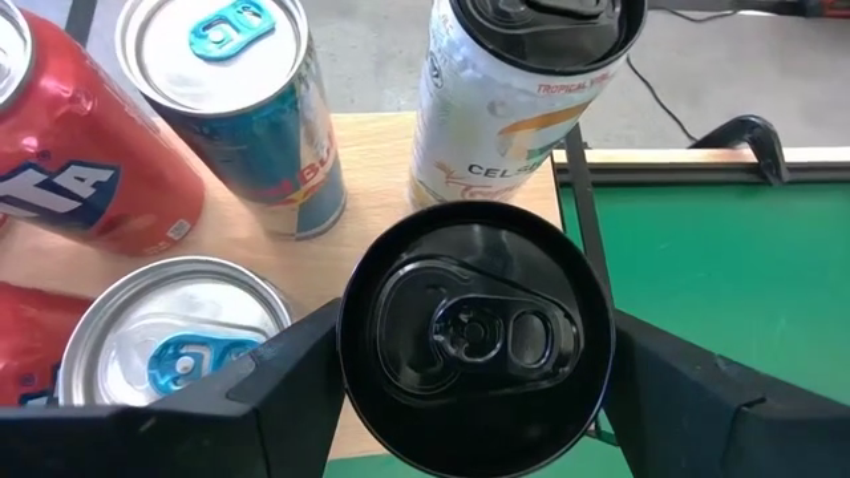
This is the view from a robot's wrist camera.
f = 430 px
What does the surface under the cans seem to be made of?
Light-coloured wood
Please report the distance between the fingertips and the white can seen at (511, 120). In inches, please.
The gap from the gripper tips to the white can seen at (511, 120) is around 2.3 inches.
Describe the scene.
A dark gripper is around a can with a black lid, seen from above. Other drink cans, including red ones and some with blue pull tabs, stand on a pale surface nearby. A green panel with a dark edge is on the right, and a grey floor shows behind.
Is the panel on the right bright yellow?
No, the panel on the right is green.
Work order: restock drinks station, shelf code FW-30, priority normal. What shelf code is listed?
The shelf code listed is FW-30.
